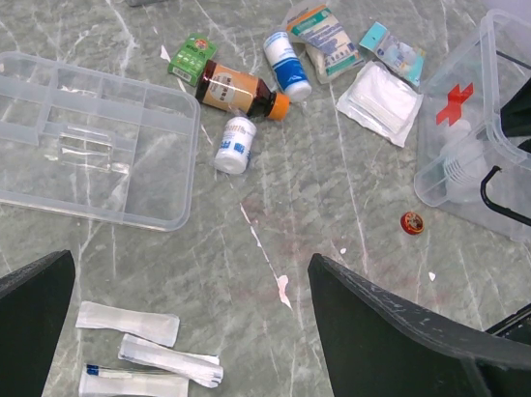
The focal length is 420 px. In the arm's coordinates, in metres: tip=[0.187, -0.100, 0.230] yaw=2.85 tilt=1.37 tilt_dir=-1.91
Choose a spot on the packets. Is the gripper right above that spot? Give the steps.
Packets: at (136, 384)
Spot straight below the gripper: (131, 350)
Gap right in the picture: about 0.007 m
Gap up in the picture: about -0.025 m
Picture right, in the arm's axes = (cos(yaw), sin(yaw)) = (cos(2.85), sin(2.85)) = (-0.958, 0.287)
Picture up, in the arm's axes = (-sin(yaw), cos(yaw)) = (-0.287, -0.958)
Move = gap right * picture right + gap up * picture up = 0.007 * (-0.958, 0.287) + (-0.025) * (-0.287, -0.958) = (0.000, 0.026) m
Goal = tip + move = (0.187, -0.100) + (0.000, 0.026) = (0.187, -0.074) m
Distance to move = sqrt(0.000^2 + 0.026^2) = 0.026 m
Lined up (within 0.02 m)? 0.026 >= 0.02, so no
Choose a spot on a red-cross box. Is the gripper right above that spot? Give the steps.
Red-cross box: at (441, 162)
Spot straight below the gripper: (131, 350)
Gap right in the picture: about 0.323 m
Gap up in the picture: about 0.215 m
Picture right, in the arm's axes = (cos(yaw), sin(yaw)) = (cos(2.85), sin(2.85)) = (-0.958, 0.287)
Picture up, in the arm's axes = (-sin(yaw), cos(yaw)) = (-0.287, -0.958)
Move = gap right * picture right + gap up * picture up = 0.323 * (-0.958, 0.287) + 0.215 * (-0.287, -0.958) = (-0.371, -0.113) m
Goal = tip + move = (0.187, -0.100) + (-0.371, -0.113) = (-0.184, -0.213) m
Distance to move = sqrt((-0.371)^2 + (-0.113)^2) = 0.388 m
Lined up (within 0.02 m)? 0.388 >= 0.02, so no
